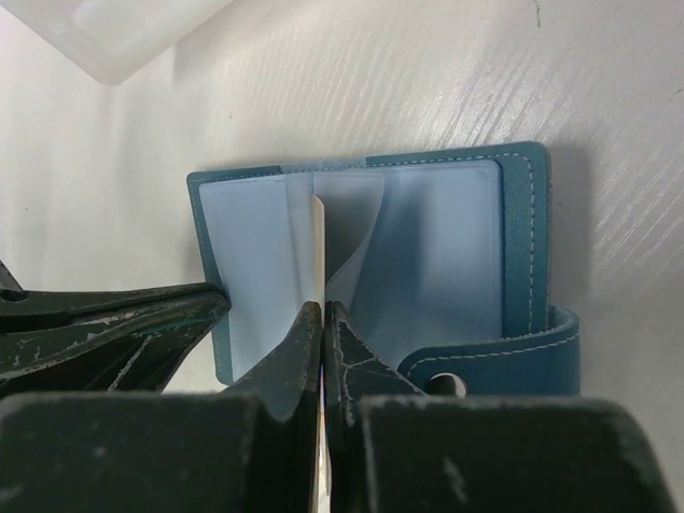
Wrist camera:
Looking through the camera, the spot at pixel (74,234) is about 304 millimeters away.
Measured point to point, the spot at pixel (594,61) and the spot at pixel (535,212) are 40 millimeters apart.
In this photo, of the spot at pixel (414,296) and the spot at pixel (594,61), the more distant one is the spot at pixel (414,296).
